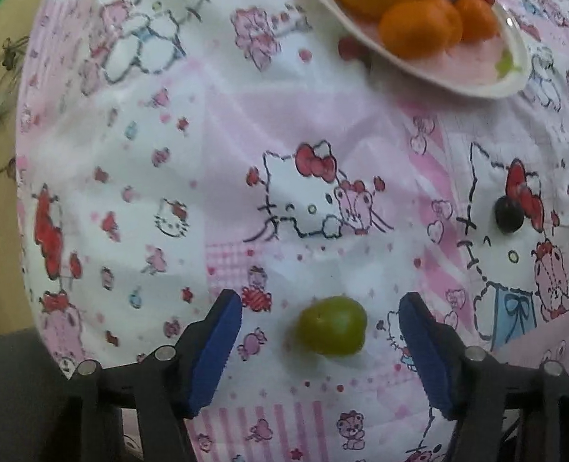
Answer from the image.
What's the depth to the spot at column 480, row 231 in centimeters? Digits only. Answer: 15.4
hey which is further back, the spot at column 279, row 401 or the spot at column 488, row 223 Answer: spot at column 488, row 223
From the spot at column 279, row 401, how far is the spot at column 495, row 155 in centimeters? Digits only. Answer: 20.8
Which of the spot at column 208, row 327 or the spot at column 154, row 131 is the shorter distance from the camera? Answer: spot at column 208, row 327
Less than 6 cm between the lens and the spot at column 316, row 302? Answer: no
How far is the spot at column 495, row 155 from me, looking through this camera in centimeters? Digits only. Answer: 15.9
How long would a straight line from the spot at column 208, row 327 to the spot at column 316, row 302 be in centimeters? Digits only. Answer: 6.6
